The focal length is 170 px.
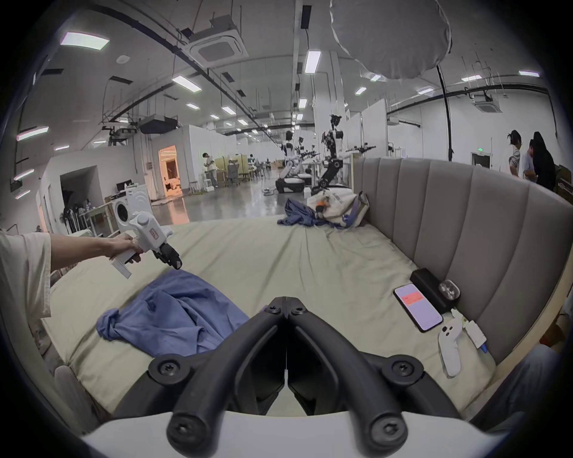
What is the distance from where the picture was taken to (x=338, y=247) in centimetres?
64.6

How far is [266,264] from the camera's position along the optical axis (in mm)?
581

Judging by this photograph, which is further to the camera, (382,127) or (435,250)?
(382,127)

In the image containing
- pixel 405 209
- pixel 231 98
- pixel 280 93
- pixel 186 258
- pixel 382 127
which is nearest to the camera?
pixel 405 209

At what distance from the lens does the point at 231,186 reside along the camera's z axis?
21.061ft

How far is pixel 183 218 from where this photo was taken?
3.059 metres

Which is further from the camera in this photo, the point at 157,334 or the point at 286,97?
the point at 286,97

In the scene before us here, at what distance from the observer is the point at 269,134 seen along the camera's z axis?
21.746ft

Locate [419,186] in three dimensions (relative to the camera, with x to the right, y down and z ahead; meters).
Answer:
(0.426, -0.137, 0.423)

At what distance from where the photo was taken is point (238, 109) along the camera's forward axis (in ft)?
20.379

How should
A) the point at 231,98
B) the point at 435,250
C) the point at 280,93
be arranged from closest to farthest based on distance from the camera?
the point at 435,250 < the point at 231,98 < the point at 280,93

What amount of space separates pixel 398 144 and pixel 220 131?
9.136m

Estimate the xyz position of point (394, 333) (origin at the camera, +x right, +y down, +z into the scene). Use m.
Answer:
(0.234, 0.226, 0.274)

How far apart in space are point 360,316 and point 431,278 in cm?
25.1

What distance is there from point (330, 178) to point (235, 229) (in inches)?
81.33

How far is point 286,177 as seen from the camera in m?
4.207

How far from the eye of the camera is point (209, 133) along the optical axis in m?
6.410

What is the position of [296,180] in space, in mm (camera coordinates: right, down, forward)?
(255, -1199, 4077)

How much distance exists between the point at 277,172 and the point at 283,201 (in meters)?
3.654

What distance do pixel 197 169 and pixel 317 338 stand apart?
7666 mm

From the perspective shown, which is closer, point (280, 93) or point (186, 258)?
point (186, 258)

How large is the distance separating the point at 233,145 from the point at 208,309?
308.82 inches

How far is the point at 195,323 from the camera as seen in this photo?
34.5cm
